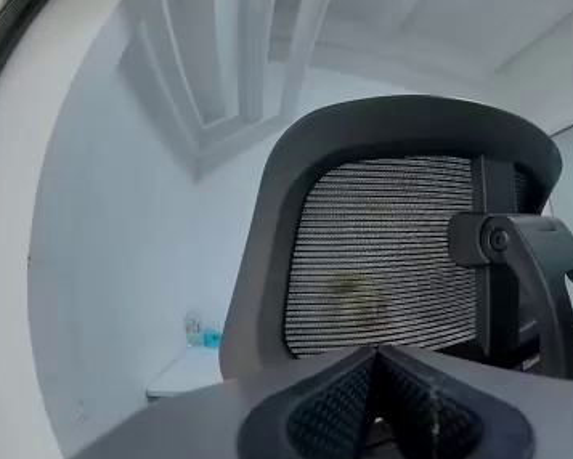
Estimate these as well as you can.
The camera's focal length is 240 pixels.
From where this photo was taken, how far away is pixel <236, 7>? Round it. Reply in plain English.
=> The camera sees pixel <236, 7> at a depth of 67cm.
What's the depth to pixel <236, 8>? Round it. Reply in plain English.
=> The distance between the camera and pixel <236, 8> comes out to 67cm.
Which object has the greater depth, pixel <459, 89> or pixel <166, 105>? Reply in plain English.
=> Of pixel <459, 89> and pixel <166, 105>, the camera is farther from pixel <459, 89>.
